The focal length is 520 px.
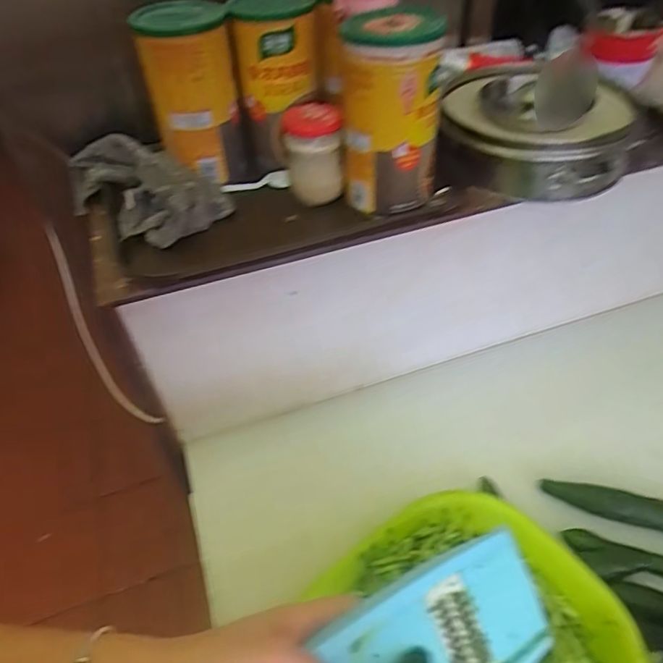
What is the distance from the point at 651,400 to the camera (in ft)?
2.861

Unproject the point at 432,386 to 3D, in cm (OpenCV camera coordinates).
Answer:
(17.0, 9.3, 87.4)

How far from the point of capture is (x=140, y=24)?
52.1cm

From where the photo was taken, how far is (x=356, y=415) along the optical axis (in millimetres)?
844

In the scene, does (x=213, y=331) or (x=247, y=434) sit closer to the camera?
(x=213, y=331)

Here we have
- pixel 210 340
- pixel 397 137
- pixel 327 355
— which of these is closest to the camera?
pixel 397 137

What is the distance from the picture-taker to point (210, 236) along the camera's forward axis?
574 millimetres

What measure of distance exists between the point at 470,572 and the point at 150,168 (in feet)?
1.777

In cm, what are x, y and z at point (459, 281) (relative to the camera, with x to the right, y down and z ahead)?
(17.7, -6.9, 71.7)

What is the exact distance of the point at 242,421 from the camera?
2.566 ft

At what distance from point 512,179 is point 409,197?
11.8 centimetres

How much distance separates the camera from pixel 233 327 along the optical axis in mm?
646

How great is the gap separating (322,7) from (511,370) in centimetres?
61.7

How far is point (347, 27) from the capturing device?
49.8cm

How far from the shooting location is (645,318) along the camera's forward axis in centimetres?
89.9

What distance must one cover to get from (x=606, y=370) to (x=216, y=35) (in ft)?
2.544

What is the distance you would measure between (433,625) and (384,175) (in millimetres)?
417

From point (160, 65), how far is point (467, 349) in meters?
0.600

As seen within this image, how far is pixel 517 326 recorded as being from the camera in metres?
0.855

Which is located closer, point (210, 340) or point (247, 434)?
point (210, 340)

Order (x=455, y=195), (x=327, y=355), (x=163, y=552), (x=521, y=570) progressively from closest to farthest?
(x=521, y=570) < (x=455, y=195) < (x=327, y=355) < (x=163, y=552)

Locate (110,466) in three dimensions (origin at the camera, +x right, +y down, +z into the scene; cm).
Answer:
(-66.9, 40.8, 157.1)

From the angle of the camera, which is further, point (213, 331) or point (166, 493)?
point (166, 493)
